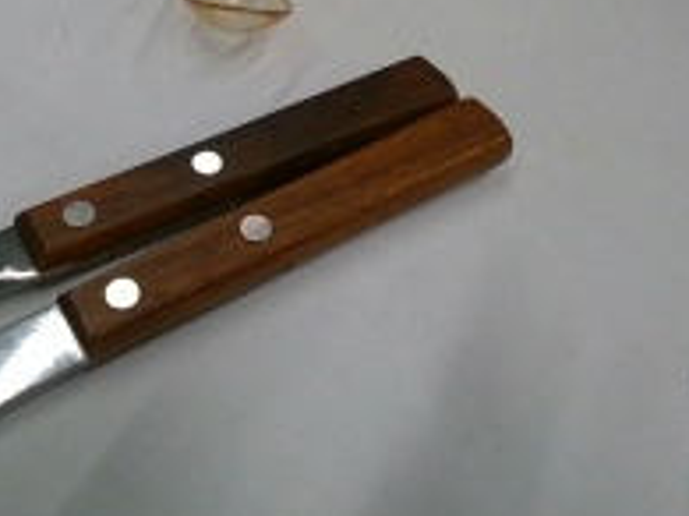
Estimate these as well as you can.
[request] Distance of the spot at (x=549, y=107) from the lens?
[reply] approximately 19.1 centimeters
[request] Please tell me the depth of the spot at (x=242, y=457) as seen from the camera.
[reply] approximately 12.9 centimeters
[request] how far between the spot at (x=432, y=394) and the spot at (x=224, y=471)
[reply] approximately 4.0 centimeters
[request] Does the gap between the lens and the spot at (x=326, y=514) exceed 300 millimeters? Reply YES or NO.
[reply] NO
